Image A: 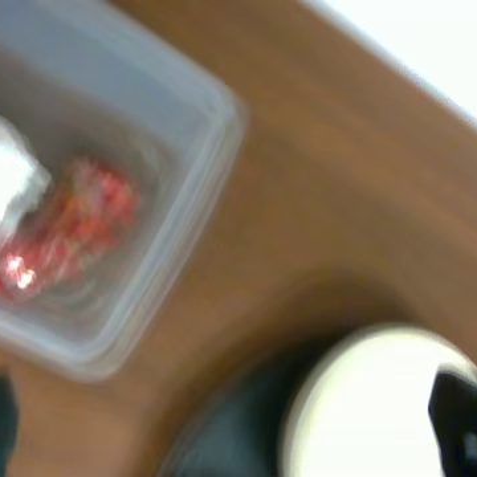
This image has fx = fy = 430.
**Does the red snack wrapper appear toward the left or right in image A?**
Left.

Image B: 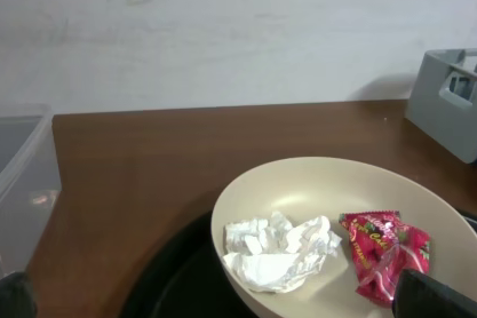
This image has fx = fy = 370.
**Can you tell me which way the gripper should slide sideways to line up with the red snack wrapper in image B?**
Right.

